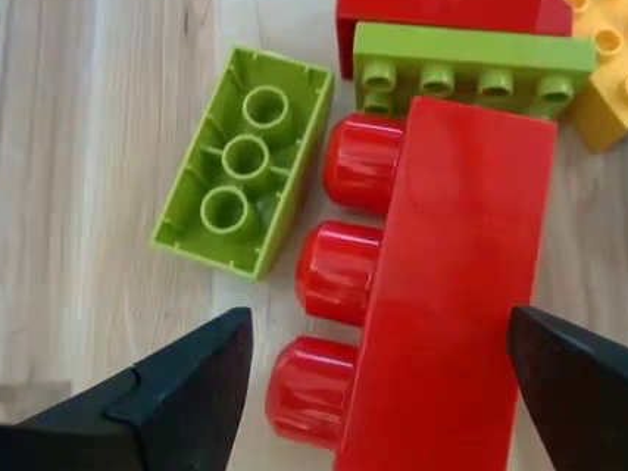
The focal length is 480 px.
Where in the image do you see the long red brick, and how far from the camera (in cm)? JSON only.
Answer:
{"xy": [437, 302], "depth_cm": 11.2}

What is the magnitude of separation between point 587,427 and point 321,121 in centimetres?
10.1

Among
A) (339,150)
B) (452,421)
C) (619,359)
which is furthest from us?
(339,150)

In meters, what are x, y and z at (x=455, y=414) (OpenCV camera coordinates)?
(0.033, 0.041, 0.107)

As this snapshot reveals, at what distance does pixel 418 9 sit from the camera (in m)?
0.129

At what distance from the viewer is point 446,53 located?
4.94 inches

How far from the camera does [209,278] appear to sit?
15.1cm

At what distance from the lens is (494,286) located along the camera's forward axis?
111mm

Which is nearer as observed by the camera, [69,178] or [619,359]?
[619,359]

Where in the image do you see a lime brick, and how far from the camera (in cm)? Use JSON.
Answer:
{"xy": [243, 164], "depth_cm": 14.0}

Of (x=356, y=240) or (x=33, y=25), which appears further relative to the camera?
(x=33, y=25)

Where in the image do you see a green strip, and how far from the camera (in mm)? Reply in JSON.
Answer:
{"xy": [474, 68], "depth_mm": 126}

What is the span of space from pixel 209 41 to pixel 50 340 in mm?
112

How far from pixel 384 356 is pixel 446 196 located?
4.2cm

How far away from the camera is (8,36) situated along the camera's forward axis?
18.0cm

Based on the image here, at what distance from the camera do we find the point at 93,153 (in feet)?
0.542

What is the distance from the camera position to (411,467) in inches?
4.18

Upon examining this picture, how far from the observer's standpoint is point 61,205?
0.162 meters

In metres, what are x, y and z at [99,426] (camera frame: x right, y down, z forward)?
(-0.026, 0.023, 0.058)

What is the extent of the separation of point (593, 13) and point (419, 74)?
0.056m
